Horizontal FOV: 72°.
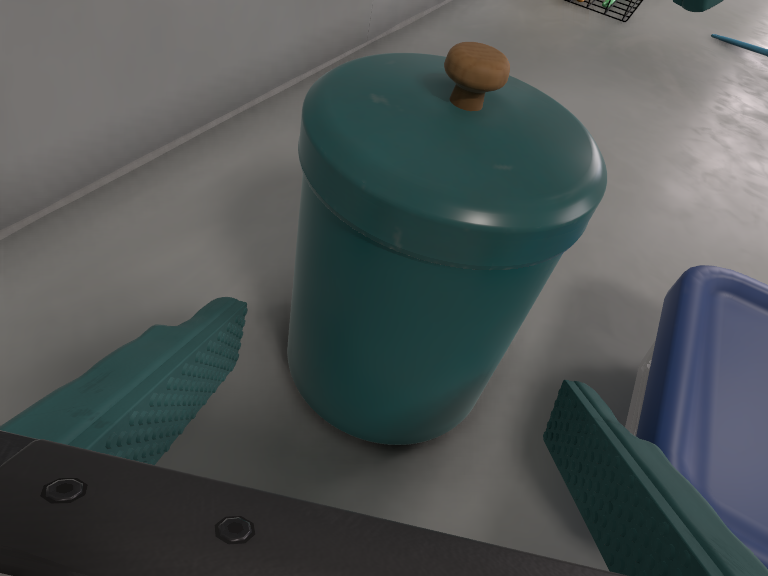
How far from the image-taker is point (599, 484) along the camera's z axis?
0.141 meters

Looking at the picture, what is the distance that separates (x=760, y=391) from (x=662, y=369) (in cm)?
4.5

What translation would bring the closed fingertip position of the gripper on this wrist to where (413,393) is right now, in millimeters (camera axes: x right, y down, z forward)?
(7, 14, 32)

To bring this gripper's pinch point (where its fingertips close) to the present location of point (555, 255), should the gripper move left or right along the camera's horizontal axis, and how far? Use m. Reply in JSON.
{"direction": "right", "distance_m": 0.051}

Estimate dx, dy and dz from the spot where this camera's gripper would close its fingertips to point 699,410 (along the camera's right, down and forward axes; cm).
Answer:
(12.4, 2.1, 3.2)

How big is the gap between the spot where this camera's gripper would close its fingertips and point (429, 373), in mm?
26

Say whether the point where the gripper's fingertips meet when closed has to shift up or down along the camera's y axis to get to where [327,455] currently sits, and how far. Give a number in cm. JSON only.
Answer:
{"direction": "down", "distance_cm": 4.7}

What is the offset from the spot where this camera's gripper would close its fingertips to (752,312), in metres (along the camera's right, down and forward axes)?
(0.181, -0.017, 0.082)

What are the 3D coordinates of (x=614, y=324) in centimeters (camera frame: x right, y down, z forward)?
(14.7, 2.3, 33.5)

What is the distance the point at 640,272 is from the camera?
1.239 ft

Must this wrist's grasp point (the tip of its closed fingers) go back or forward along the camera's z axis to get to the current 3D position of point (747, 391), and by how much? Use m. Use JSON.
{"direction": "forward", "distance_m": 0.044}

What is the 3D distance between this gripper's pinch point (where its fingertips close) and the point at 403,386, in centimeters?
3.0

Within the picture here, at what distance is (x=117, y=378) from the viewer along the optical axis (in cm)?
11.0

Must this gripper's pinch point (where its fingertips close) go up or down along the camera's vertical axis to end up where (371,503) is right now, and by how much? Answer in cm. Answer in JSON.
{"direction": "down", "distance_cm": 6.4}

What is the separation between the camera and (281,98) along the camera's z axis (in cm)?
45.4

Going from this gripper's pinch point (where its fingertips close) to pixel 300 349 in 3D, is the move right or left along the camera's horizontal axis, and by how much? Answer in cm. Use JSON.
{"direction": "left", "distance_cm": 4.3}

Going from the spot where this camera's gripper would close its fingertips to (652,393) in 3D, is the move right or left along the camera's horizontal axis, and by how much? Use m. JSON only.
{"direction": "right", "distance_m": 0.109}

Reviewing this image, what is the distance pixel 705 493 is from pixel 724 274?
13.6cm

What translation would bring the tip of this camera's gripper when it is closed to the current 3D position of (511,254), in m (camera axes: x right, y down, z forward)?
(0.034, -0.039, -0.024)

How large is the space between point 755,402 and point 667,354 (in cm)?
3.9
